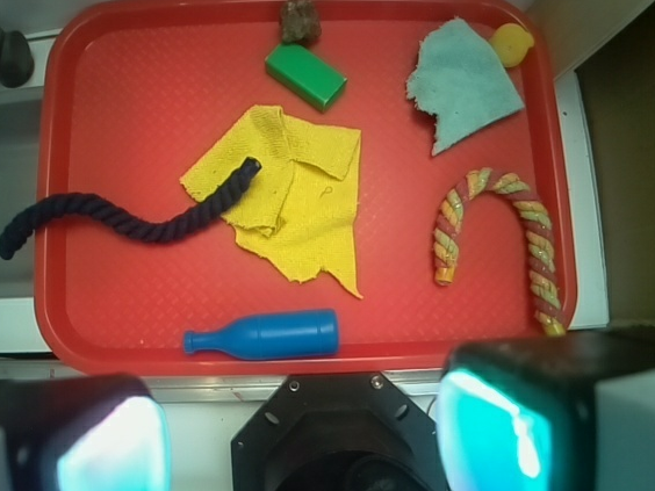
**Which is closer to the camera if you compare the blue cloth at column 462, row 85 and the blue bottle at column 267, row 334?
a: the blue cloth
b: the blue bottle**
b

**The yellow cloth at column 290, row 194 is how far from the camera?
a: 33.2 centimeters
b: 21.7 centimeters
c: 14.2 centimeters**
a

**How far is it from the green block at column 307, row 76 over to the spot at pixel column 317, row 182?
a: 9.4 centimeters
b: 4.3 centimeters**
a

